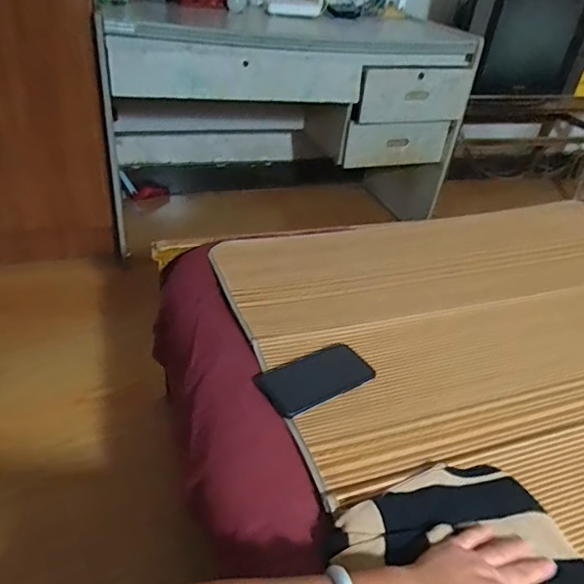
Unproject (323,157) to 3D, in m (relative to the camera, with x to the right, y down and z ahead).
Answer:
(0.134, -0.577, 2.077)

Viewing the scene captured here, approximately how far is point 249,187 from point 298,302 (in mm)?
1382

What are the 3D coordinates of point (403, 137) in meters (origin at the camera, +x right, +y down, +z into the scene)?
(0.366, -0.506, 1.595)

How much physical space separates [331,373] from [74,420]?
68.5cm

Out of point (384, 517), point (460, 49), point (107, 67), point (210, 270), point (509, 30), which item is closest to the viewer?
point (384, 517)

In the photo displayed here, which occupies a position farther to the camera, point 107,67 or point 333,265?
point 107,67

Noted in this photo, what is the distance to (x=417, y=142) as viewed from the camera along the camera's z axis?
1.616 meters

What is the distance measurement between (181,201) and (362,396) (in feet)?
5.225

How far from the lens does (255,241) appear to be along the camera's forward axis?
942mm

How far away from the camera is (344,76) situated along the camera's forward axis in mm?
1377

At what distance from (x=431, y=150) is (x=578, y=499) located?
1323mm

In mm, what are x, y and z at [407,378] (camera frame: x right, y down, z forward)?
(165, 124, 694)

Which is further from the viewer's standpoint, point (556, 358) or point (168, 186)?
point (168, 186)

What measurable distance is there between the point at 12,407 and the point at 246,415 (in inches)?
29.58

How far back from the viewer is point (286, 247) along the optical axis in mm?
934

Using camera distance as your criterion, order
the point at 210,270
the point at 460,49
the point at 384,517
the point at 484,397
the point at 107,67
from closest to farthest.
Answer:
1. the point at 384,517
2. the point at 484,397
3. the point at 210,270
4. the point at 107,67
5. the point at 460,49

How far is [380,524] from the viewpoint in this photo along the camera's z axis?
1.616 feet

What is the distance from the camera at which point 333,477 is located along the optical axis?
55.4 cm

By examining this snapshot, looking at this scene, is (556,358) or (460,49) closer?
(556,358)

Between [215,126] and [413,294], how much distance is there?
4.126 feet

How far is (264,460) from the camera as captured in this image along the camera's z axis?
0.568 meters

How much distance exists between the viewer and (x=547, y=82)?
1.830m

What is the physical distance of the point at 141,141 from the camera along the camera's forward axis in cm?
183.1
